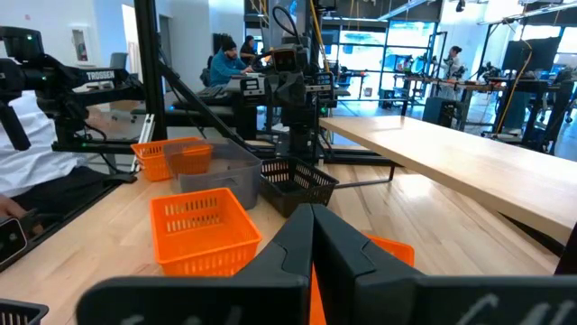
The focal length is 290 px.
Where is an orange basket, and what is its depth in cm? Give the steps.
Location: (191, 162)
Edge pixels: (139, 163), (210, 153)
Size in the image = √((210 - 139)² + (163 - 153)²) = 72 px
Physical size ≈ 14.0 cm
Distance = focal length · physical size / size in the image = 290 · 14.0 / 72 = 56.4 cm
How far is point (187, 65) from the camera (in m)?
4.23
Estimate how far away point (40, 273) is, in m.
0.34
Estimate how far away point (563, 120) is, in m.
3.59
